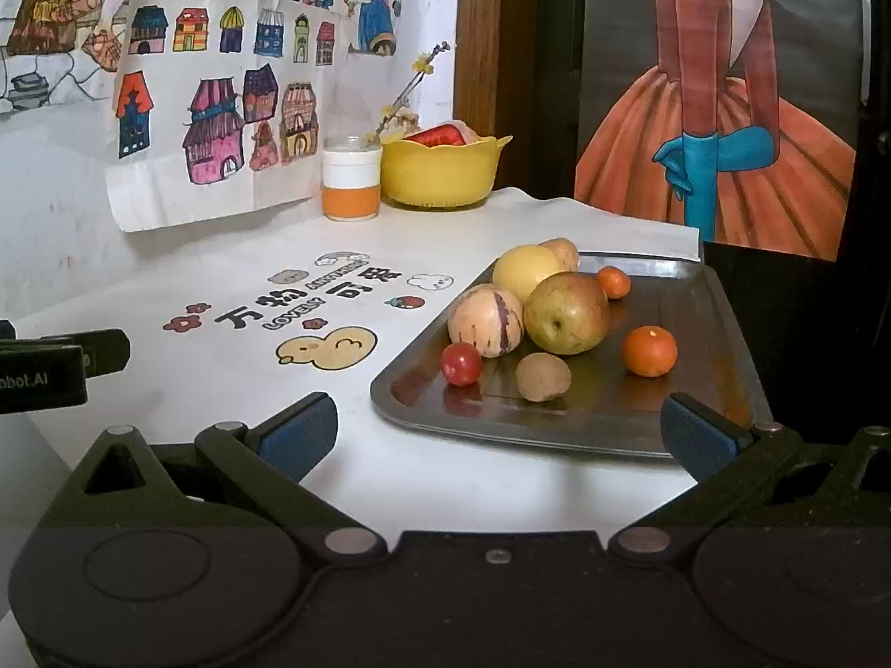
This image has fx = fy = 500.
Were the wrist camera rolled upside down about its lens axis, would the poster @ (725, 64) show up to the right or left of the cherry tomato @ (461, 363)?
left
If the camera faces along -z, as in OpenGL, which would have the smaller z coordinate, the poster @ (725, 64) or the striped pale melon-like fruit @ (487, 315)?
the poster
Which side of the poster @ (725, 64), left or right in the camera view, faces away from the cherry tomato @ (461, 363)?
right
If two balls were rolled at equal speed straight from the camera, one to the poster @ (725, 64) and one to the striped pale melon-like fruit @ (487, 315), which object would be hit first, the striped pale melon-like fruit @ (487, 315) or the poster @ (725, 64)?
the striped pale melon-like fruit
